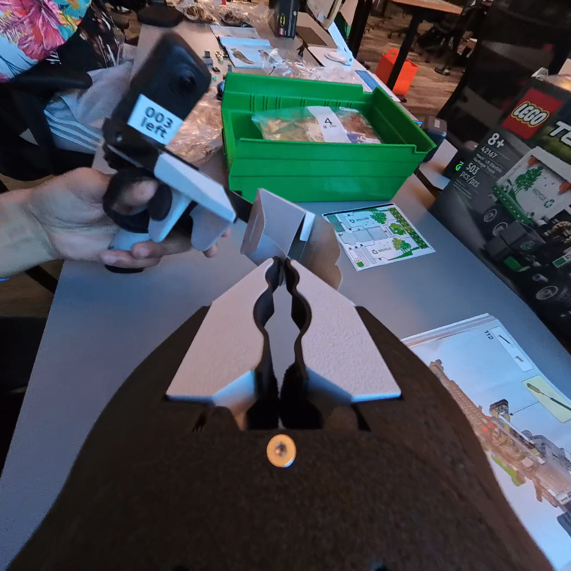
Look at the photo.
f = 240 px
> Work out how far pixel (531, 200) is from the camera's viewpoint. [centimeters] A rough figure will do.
30 cm
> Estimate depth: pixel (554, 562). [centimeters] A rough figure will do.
17 cm
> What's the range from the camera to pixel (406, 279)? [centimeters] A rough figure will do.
33 cm
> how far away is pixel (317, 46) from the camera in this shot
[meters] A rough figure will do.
0.96 m
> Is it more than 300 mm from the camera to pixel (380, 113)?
yep
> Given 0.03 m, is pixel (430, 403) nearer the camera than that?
nope
